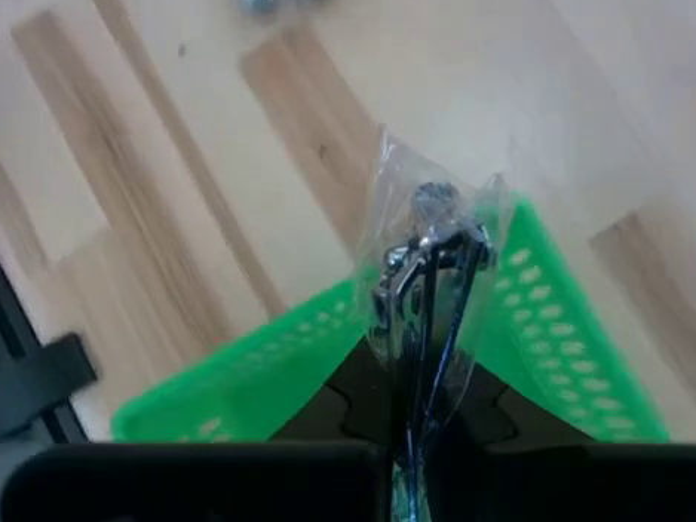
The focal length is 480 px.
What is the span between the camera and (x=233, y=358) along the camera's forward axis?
157mm

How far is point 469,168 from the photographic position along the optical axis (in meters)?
0.208

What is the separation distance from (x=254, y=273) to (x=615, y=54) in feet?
0.606

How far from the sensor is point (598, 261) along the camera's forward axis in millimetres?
199

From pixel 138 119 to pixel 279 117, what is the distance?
2.64 inches

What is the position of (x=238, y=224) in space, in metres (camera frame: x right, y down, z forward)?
(-0.049, -0.016, 0.216)

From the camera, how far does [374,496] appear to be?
3.6 centimetres

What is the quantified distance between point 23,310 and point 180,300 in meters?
0.076

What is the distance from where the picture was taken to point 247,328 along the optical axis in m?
0.212

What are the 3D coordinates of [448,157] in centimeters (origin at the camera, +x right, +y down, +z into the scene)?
(4.4, -4.5, 20.9)

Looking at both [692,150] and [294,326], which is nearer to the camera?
[294,326]

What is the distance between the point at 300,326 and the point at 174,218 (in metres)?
0.094

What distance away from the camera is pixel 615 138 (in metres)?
0.203

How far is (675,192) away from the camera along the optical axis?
0.199 m

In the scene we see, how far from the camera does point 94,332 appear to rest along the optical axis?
8.62 inches

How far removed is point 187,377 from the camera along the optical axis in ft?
0.506

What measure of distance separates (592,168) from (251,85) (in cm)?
15.6

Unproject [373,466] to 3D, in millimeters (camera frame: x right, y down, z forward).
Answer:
(2, 15, 35)

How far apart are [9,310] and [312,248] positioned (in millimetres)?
145

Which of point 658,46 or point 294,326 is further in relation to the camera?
point 658,46
